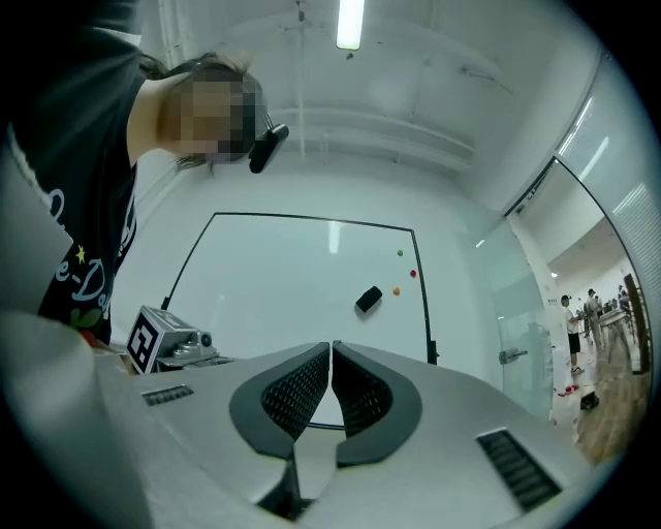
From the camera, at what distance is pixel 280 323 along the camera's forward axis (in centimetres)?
52.5

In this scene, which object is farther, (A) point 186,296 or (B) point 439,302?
(B) point 439,302

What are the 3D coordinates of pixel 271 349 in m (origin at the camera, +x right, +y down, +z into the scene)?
(-0.205, 0.297, 0.478)

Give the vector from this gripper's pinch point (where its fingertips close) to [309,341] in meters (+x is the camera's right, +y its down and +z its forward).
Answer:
(-0.068, 0.216, 0.394)

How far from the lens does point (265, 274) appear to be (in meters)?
0.617

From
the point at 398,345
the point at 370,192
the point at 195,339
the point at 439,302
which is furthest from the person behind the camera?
the point at 370,192

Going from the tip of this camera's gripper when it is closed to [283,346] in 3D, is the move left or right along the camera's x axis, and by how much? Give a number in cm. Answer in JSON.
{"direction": "left", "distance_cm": 15.6}

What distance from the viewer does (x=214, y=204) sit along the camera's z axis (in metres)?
1.288

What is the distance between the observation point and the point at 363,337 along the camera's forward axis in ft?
1.692

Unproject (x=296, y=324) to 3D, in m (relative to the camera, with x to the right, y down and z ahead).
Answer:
(-0.121, 0.219, 0.527)

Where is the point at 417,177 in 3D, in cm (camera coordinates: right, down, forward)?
(110.9, -110.0, 171.8)

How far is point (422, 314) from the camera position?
1.841ft

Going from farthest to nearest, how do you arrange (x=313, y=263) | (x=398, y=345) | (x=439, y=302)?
(x=439, y=302)
(x=313, y=263)
(x=398, y=345)

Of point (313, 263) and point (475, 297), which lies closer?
point (313, 263)

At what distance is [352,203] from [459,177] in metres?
1.841

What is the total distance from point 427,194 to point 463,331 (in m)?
1.436

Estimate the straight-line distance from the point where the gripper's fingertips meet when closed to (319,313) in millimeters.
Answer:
464

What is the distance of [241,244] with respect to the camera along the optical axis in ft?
2.249

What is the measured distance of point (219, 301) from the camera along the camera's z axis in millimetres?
547

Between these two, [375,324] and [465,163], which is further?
[465,163]

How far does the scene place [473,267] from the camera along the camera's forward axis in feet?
3.612

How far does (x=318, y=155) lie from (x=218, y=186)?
127.7 centimetres

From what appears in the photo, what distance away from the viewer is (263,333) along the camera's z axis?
0.503m

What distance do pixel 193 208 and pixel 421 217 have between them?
7.470 feet

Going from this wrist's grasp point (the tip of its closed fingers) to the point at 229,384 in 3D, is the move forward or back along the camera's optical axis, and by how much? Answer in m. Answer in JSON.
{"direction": "back", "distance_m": 0.054}

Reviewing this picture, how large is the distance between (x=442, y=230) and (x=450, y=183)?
3.804 ft

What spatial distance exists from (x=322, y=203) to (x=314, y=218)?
636 millimetres
